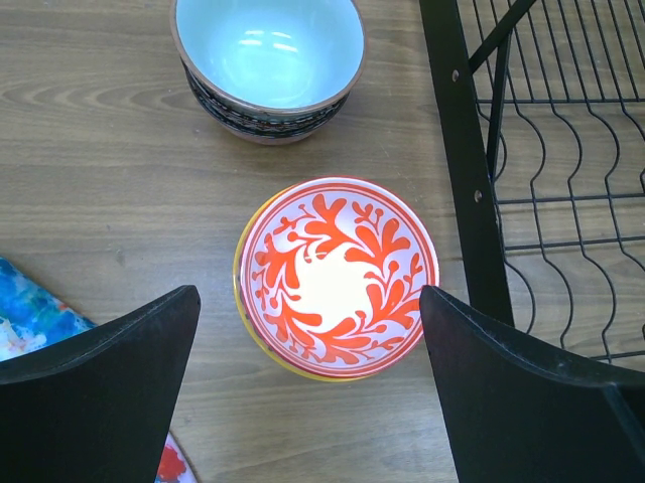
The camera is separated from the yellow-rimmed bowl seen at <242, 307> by 222mm.
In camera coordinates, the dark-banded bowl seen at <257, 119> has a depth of 244mm.
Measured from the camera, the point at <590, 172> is 358mm away.
